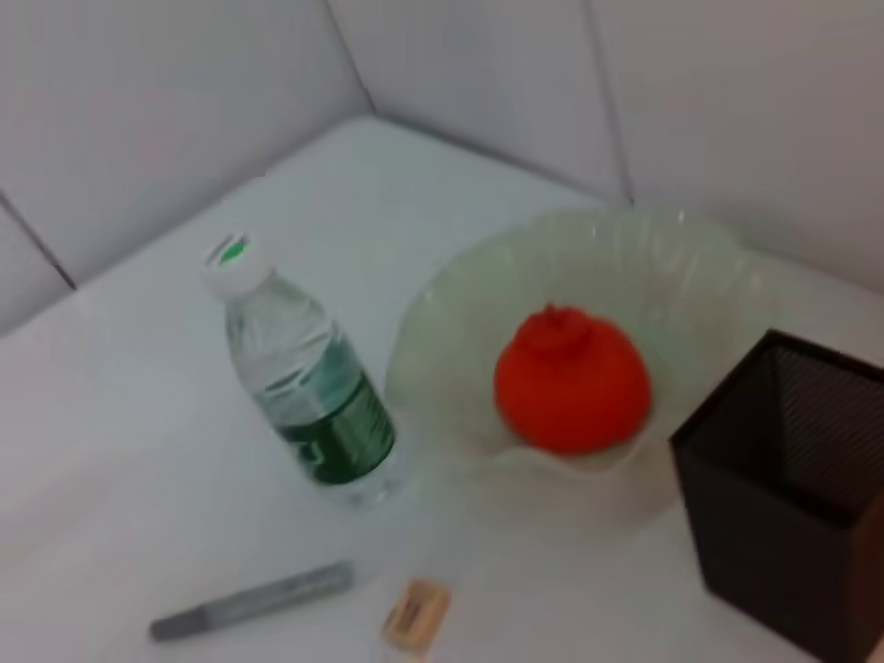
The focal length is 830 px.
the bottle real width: 2.3 inches
